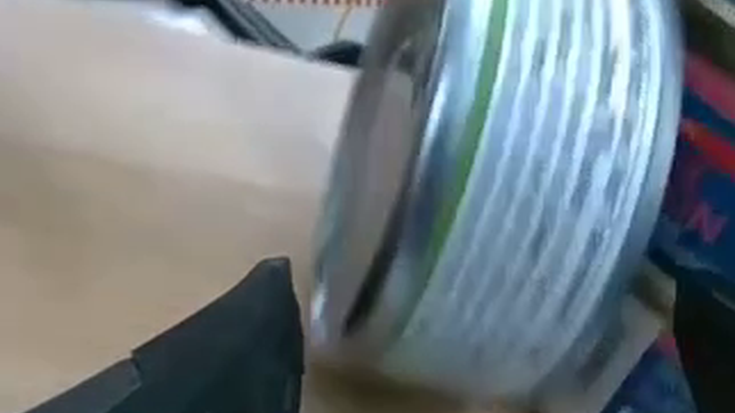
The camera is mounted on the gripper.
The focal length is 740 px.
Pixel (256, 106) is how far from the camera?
Approx. 21.1 centimeters.
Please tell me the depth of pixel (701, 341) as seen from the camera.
Approx. 9.5 centimeters.
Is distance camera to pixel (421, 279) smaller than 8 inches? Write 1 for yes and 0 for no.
1
